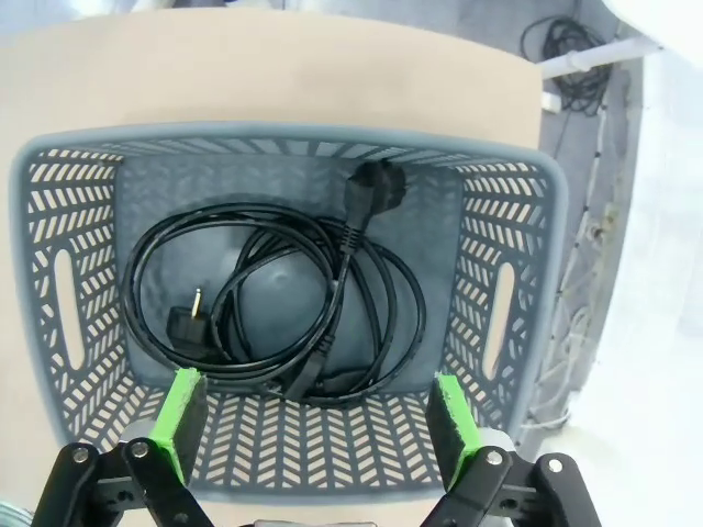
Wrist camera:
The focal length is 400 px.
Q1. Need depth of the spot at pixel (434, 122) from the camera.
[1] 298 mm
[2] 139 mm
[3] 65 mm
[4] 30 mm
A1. 1

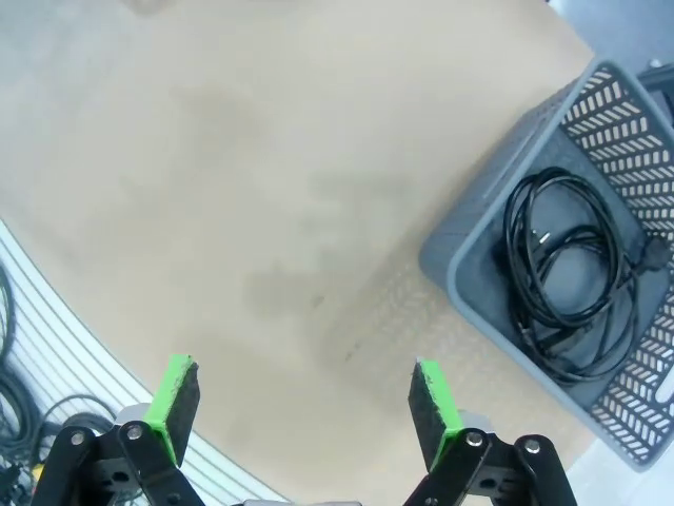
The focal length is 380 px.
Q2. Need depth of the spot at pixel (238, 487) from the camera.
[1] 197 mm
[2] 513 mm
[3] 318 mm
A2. 2

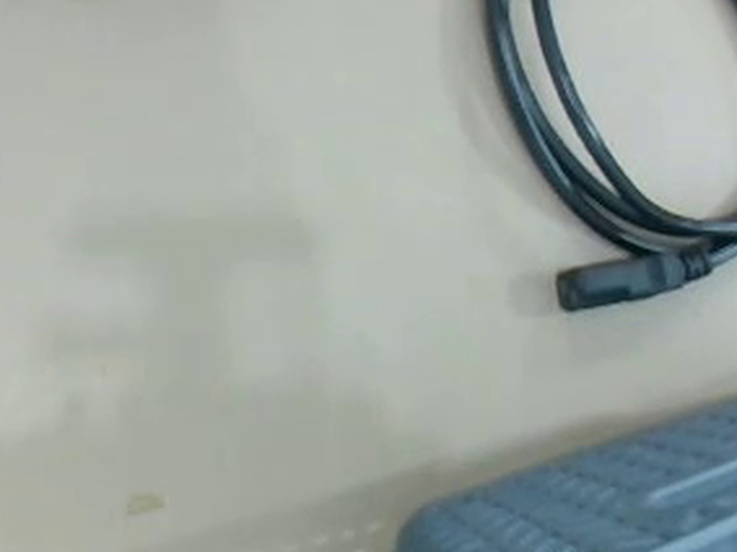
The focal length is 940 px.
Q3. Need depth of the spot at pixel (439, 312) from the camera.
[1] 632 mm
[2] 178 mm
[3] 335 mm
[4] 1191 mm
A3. 3

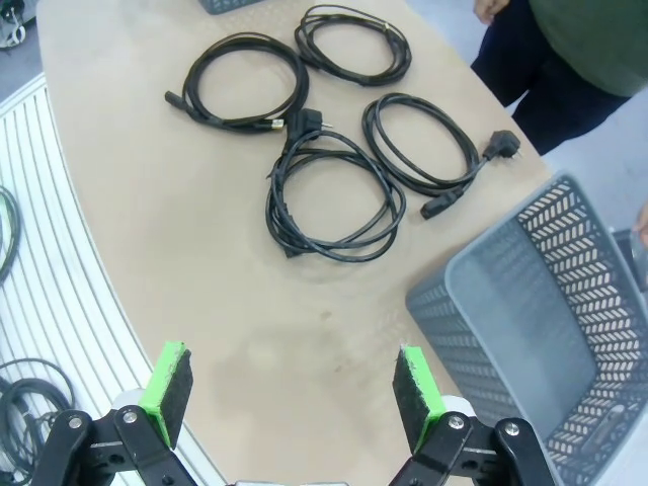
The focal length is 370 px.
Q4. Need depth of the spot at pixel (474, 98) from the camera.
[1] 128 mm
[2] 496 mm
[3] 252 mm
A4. 2

